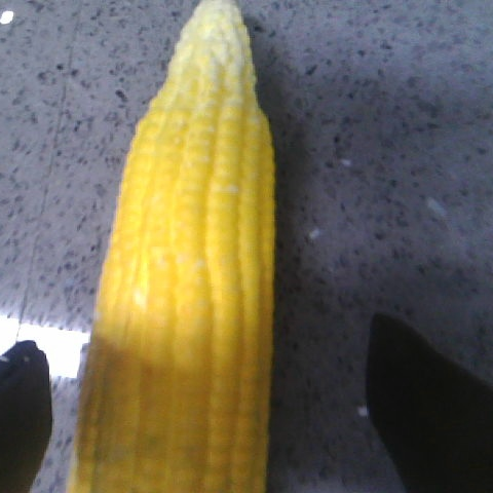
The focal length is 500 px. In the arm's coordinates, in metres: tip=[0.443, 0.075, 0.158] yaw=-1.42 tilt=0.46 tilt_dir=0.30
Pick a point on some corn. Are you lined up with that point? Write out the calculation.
Corn: at (175, 415)
Where the gripper would land: (215, 371)
Error right in the picture ~ -0.010 m
Error up in the picture ~ -0.010 m
Picture right, in the arm's axes = (cos(yaw), sin(yaw)) = (cos(-1.42), sin(-1.42)) = (0.150, -0.989)
Picture up, in the arm's axes = (-sin(yaw), cos(yaw)) = (0.989, 0.150)
Move = error right * picture right + error up * picture up = -0.010 * (0.150, -0.989) + (-0.010) * (0.989, 0.150) = (-0.011, 0.008) m
Target = tip + move = (0.443, 0.075) + (-0.011, 0.008) = (0.432, 0.083) m
Distance to move = sqrt((-0.011)**2 + 0.008**2) = 0.014 m
Lined up (within 0.02 m)? 0.014 < 0.02, so yes
